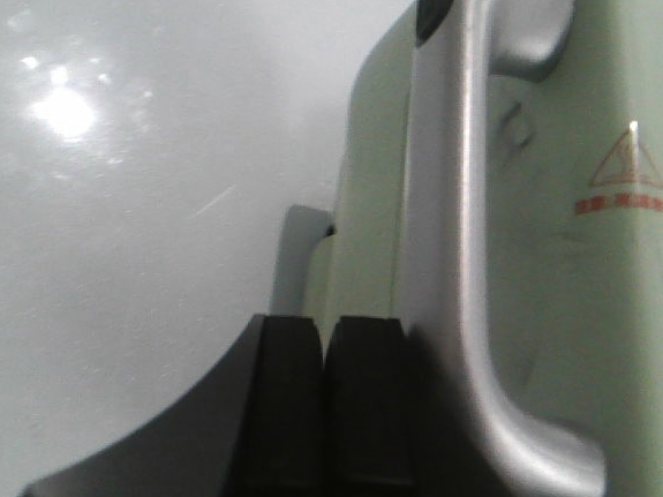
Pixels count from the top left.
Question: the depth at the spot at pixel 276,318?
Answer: Approx. 11.5 cm

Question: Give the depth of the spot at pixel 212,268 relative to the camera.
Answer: Approx. 33.8 cm

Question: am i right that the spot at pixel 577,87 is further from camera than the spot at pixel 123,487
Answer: Yes

